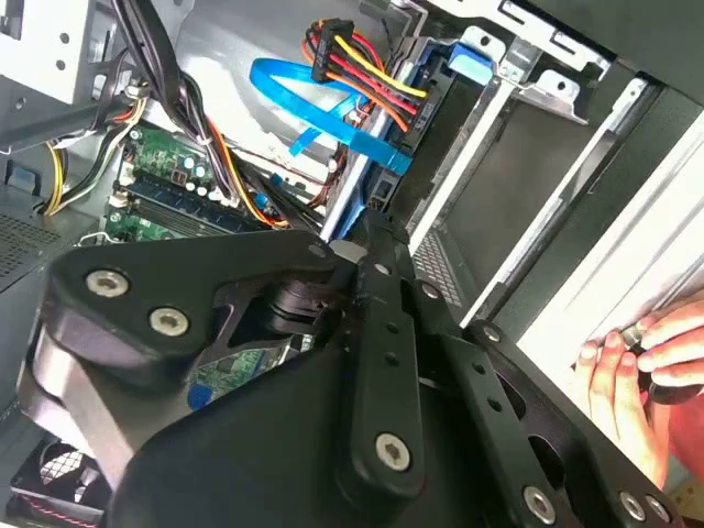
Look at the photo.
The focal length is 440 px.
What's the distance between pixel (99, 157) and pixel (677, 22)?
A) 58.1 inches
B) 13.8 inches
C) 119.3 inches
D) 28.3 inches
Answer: B)
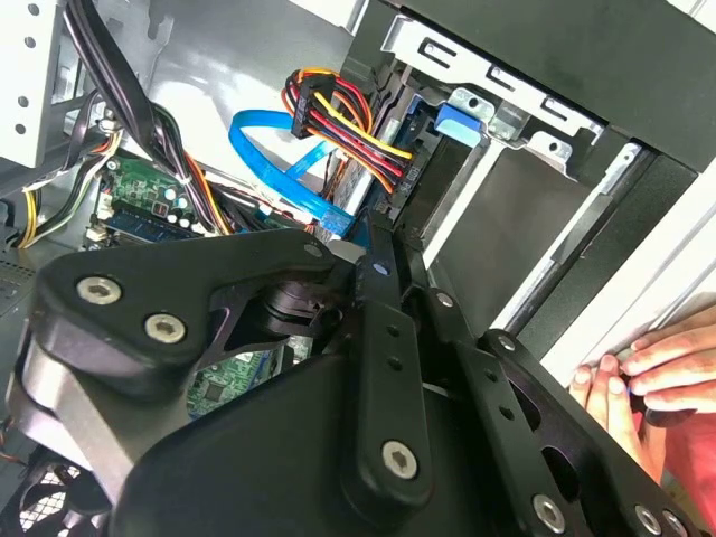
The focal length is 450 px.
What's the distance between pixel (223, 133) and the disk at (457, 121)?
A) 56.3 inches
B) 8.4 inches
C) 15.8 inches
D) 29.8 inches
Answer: B)
